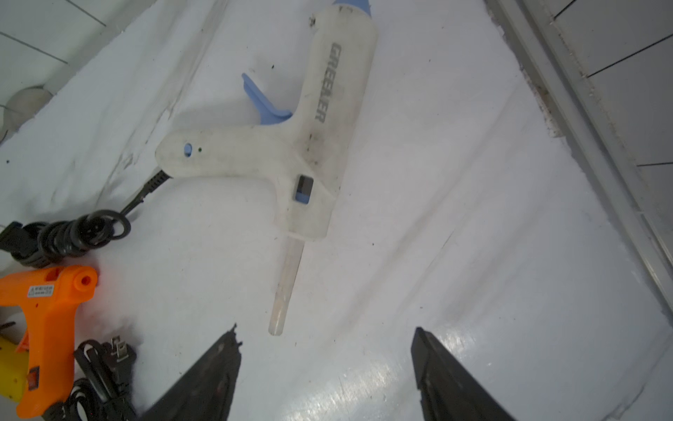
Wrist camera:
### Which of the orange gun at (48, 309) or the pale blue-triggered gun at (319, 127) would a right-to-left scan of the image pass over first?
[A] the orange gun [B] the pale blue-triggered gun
B

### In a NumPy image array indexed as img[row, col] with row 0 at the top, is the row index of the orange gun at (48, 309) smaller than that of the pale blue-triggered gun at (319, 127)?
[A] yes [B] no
B

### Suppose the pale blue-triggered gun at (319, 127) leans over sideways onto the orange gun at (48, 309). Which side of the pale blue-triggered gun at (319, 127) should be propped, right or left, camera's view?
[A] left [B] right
A

